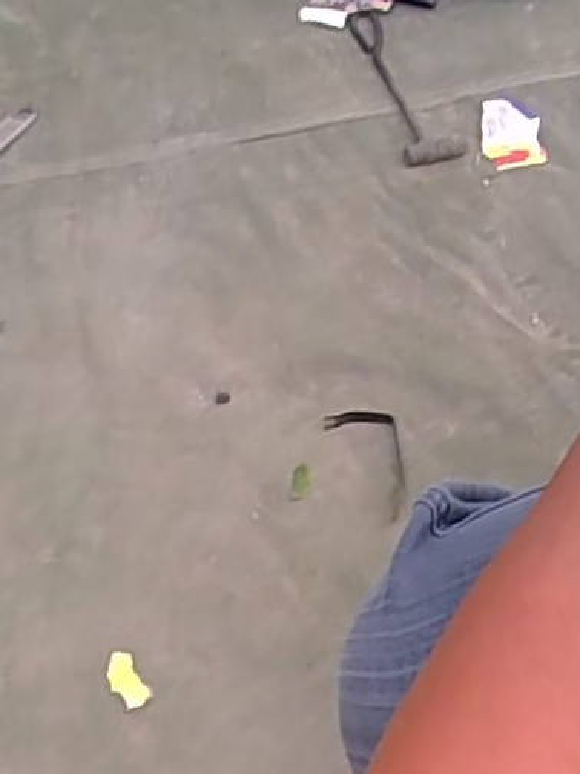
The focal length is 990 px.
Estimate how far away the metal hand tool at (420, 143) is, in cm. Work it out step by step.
Edges: (348, 16), (448, 161)
Real span across the view: about 20.3 cm
Span in pixels = sqrt((448 - 348)^2 + (161 - 16)^2) = 176 px
Distance = focal length * real span / span in pixels = 990 * 20.3 / 176 = 114.2 cm
